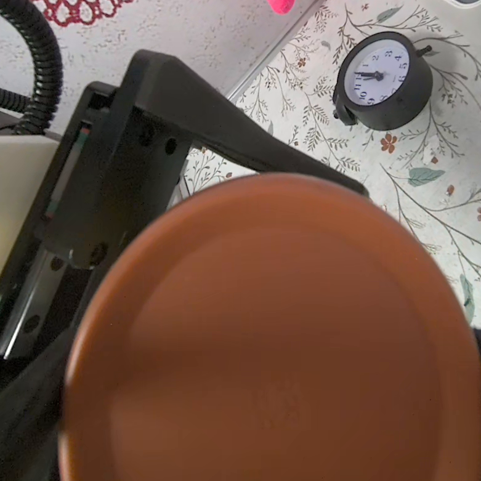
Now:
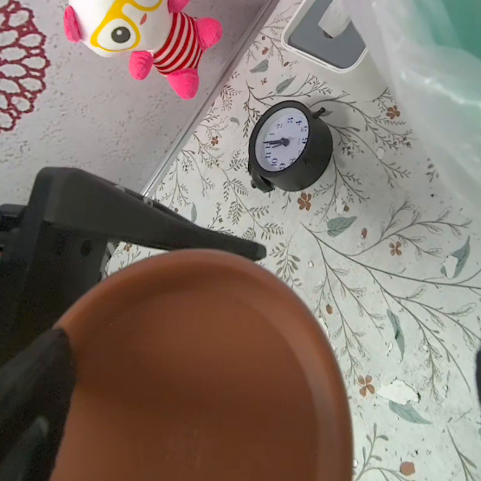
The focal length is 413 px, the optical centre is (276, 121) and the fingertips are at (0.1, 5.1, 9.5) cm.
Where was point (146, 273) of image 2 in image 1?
[250, 191]
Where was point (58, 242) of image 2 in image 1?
[145, 133]
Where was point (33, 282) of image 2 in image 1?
[117, 167]
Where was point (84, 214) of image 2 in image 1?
[175, 108]
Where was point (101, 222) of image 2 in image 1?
[192, 120]
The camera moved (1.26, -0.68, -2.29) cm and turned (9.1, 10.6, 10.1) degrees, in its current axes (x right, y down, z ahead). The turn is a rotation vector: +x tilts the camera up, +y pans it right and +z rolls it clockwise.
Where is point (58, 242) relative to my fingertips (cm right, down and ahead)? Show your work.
Same point in image 1: (145, 133)
Lens distortion: small
With the camera's turn undone = (145, 133) rotated by (-9.1, -10.6, -10.1) degrees = (61, 236)
Disparity in y = 236 − 242 = -6 px, too small to triangulate
Depth ≈ 15.3 cm
Right of the camera ≈ -8.1 cm
Down from the camera ≈ 4.2 cm
Offset = (right, down, depth) − fingertips = (-8.1, 4.2, 15.3) − (0.1, 5.1, 9.5) = (-8.2, -0.9, 5.8) cm
If I closed now, would that point be between the fingertips? no
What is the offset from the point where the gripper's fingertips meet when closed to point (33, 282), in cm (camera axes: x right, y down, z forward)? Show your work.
Same point in image 1: (117, 167)
Lens distortion: small
With the camera's turn undone = (117, 167) rotated by (-9.1, -10.6, -10.1) degrees = (32, 282)
Disparity in x = 32 − 33 = -1 px, too small to triangulate
Depth ≈ 14.3 cm
Right of the camera ≈ -8.4 cm
Down from the camera ≈ 5.2 cm
Offset = (right, down, depth) − fingertips = (-8.4, 5.2, 14.3) − (0.1, 5.1, 9.5) = (-8.5, 0.1, 4.8) cm
If I closed now, would that point be between the fingertips? no
